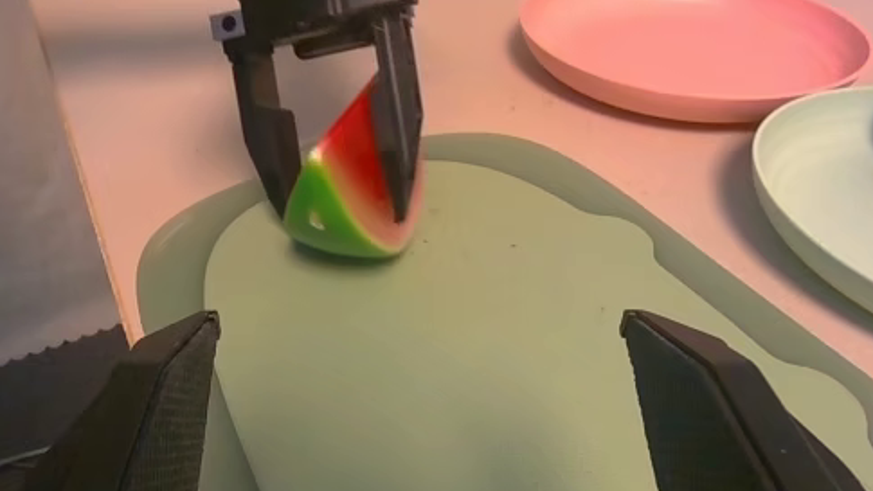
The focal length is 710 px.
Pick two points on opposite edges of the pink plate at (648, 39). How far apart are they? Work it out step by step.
Physical span ≈ 18.1 cm
Endpoints: (523, 22), (861, 70)
Span in the image = √((861 − 523)² + (70 − 22)²) = 341 px
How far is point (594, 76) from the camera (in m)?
0.368
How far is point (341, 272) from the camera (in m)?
0.288
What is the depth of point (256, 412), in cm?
23.6
